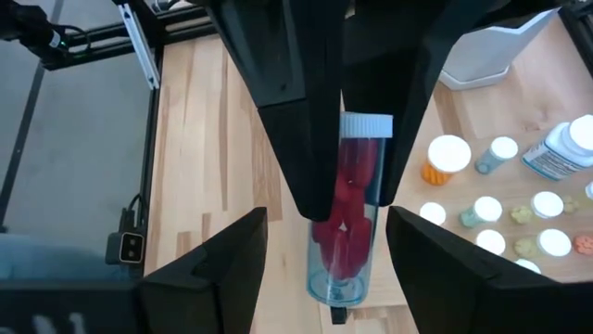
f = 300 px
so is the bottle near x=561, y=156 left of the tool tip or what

no

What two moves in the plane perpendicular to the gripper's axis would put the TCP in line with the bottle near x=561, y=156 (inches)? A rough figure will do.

right by 11 / down by 2

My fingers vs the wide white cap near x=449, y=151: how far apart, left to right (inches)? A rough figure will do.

right by 6

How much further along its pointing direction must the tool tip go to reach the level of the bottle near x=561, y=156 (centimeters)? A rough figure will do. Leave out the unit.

22

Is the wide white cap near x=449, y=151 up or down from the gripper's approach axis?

down

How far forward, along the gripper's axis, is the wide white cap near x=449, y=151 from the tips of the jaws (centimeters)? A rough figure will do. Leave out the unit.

23

